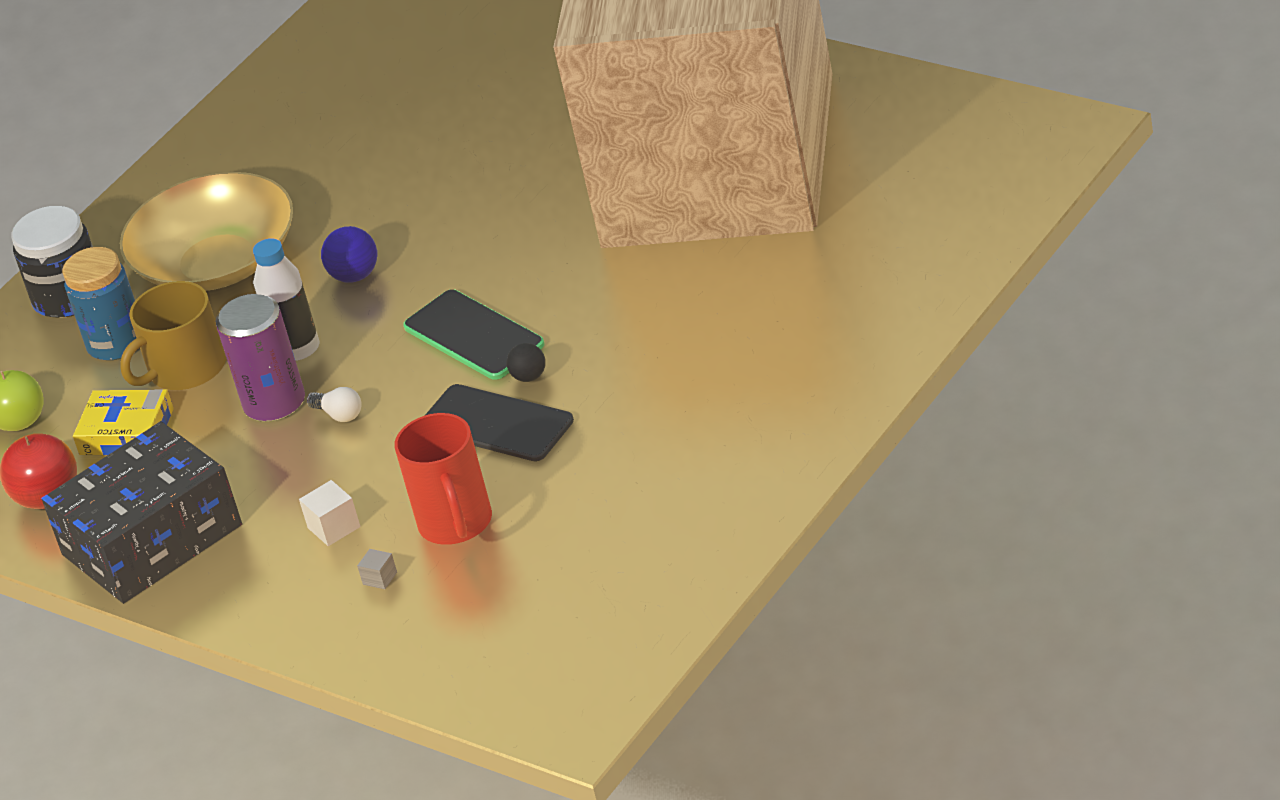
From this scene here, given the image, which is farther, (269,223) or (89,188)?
(89,188)

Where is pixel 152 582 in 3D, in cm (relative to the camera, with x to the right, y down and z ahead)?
(-48.0, 18.0, 396.4)

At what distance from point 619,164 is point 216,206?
0.496 m

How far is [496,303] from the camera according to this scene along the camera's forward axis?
13.817ft

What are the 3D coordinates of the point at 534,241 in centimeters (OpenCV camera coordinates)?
(-11.2, -16.8, 428.2)

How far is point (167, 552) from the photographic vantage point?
3.960m

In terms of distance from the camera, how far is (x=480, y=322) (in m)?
4.178

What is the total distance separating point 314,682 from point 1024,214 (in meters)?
0.912

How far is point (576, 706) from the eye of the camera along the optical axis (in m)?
3.727

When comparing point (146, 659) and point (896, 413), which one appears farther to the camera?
point (146, 659)

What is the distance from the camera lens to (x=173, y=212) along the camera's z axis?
4394 millimetres

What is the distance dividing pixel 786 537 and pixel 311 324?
62.4 centimetres

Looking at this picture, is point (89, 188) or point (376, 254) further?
point (89, 188)

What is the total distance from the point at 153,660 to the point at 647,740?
138.9cm

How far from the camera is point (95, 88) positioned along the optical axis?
5942mm

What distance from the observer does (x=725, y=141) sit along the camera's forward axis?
4.144 meters

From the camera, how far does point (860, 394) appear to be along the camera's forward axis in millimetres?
3994

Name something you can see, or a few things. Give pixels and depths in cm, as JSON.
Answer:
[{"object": "cube", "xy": [329, 513], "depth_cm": 394.4}, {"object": "mug", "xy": [174, 337], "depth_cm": 415.1}]
